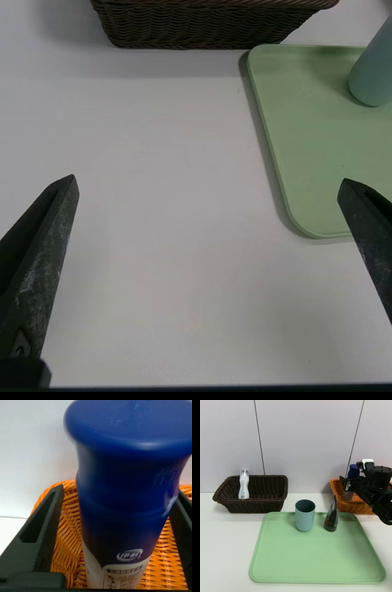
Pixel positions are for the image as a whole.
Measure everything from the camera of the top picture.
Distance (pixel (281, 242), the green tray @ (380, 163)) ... 17.0 cm.
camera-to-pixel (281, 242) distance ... 35.5 cm.
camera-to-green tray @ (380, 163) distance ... 42.1 cm.
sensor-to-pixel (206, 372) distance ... 29.1 cm.
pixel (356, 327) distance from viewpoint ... 33.0 cm.
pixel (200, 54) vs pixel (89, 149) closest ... Pixel (89, 149).
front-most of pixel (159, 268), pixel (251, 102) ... Pixel (159, 268).
